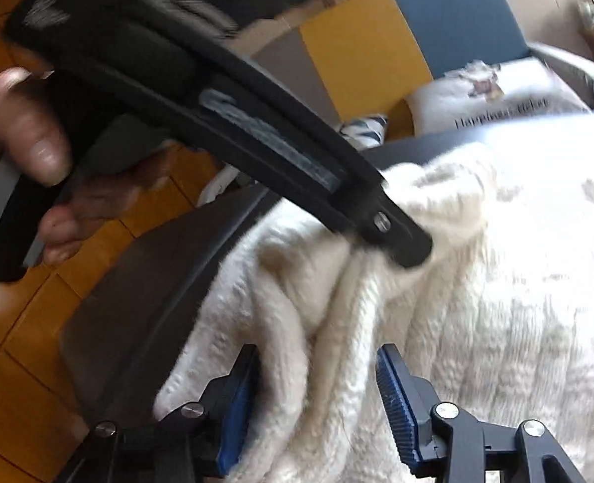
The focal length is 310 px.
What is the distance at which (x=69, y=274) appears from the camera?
3.348ft

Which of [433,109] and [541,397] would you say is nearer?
[541,397]

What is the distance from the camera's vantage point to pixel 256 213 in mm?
488

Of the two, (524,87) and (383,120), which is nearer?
(524,87)

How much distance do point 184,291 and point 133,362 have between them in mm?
125

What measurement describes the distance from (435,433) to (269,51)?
4.401 ft

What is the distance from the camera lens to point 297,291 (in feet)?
0.42

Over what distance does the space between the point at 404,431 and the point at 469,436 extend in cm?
2.0

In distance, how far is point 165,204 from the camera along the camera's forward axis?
149.7 centimetres

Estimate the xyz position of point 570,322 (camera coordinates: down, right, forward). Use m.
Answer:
(0.037, 0.139, 0.105)

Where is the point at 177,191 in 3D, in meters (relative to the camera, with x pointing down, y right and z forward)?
(-0.282, -0.652, 1.572)

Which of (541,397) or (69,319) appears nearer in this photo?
(541,397)

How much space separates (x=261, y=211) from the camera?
0.48m

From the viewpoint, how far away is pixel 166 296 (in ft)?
1.44

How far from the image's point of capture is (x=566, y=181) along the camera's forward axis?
0.586ft

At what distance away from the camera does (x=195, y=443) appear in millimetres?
64

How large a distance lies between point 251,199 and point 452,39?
85.0 centimetres
